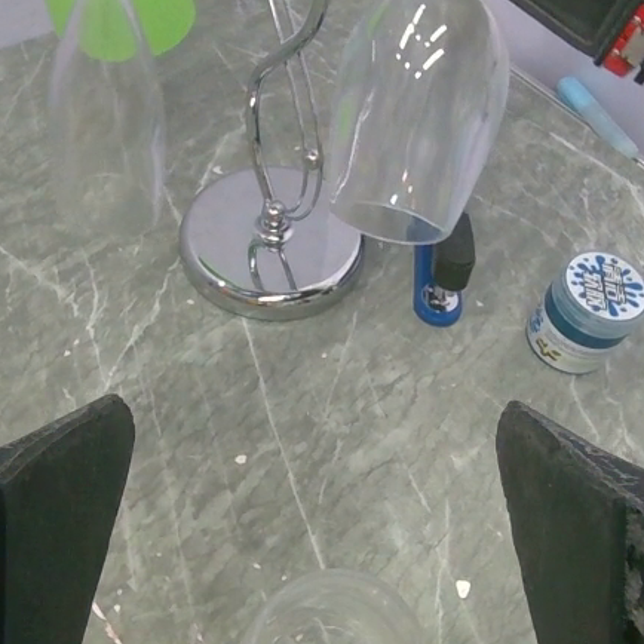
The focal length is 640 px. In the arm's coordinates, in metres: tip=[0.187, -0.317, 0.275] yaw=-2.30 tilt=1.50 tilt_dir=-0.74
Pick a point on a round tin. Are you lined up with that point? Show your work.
Round tin: pixel (588, 310)
Where the gripper would land, going straight down: (270, 631)
Gap right in the picture ≈ 0.196 m
Gap up in the picture ≈ 0.189 m
Picture right, in the arm's axes = (cos(yaw), sin(yaw)) = (cos(-2.30), sin(-2.30)) = (-0.666, -0.746)
Picture up, in the arm's axes = (-sin(yaw), cos(yaw)) = (0.746, -0.666)
Move = gap right × picture right + gap up × picture up = 0.196 × (-0.666, -0.746) + 0.189 × (0.746, -0.666) = (0.010, -0.272) m
New position = tip + move = (0.187, -0.317) + (0.010, -0.272) = (0.197, -0.589) m
Distance to move = √(0.010² + (-0.272)²) = 0.272 m
Lined up (within 0.02 m)? 0.272 ≥ 0.02, so no
